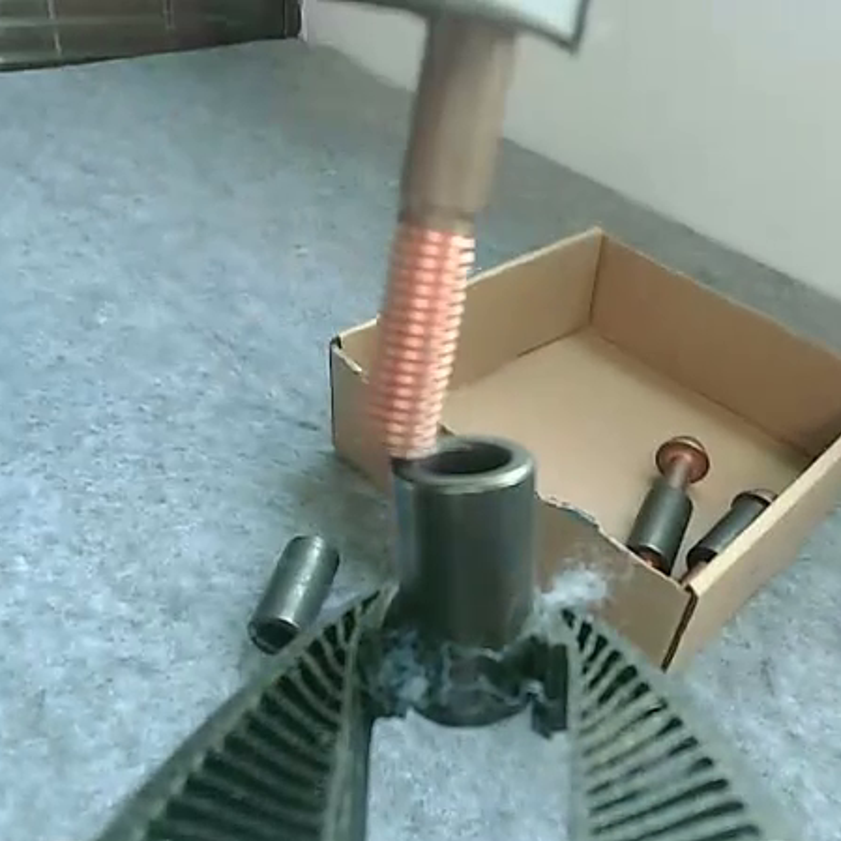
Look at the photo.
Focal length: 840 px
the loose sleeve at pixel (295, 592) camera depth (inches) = 9.8
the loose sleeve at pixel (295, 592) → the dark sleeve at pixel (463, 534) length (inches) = 6.6
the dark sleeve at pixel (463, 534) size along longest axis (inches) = 1.0
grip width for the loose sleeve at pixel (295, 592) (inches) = 0.7
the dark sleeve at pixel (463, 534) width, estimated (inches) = 0.7
